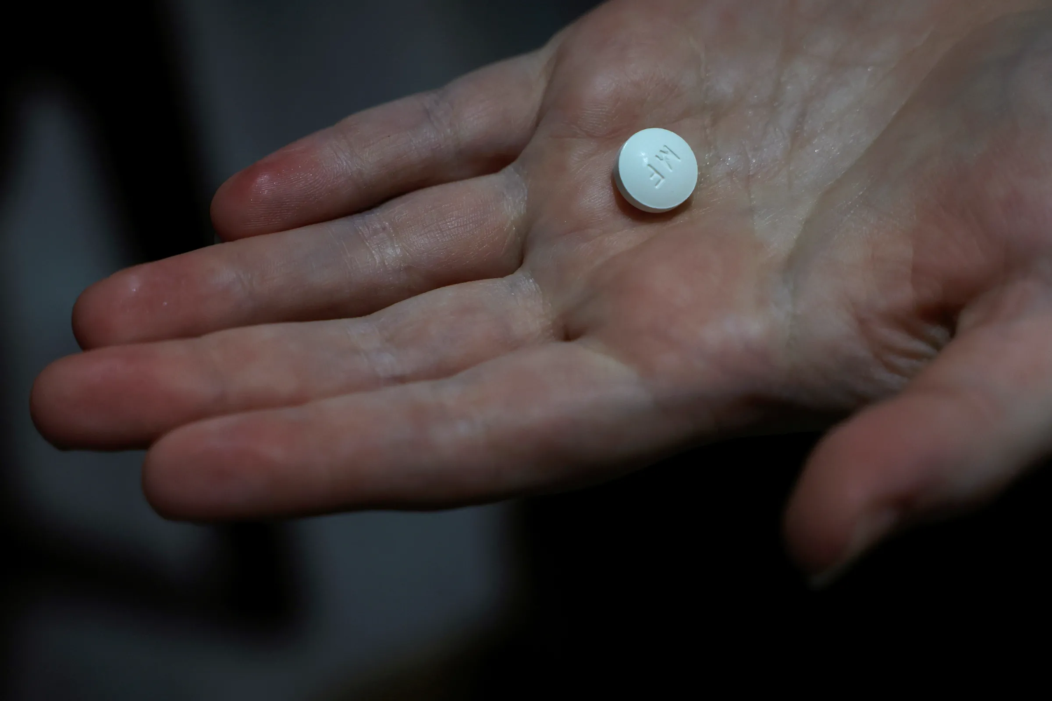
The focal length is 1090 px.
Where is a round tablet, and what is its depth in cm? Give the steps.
Position in the image: (656, 170)
Endpoints: (643, 129), (670, 209)
Span in pixels = √((670 - 643)² + (209 - 129)²) = 84 px
Actual span ≈ 1.1 cm
Depth = focal length · actual span / span in pixels = 1090 · 1.1 / 84 = 14.3 cm
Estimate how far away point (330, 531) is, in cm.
17.0
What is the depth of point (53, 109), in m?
0.20
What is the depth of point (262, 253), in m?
0.14
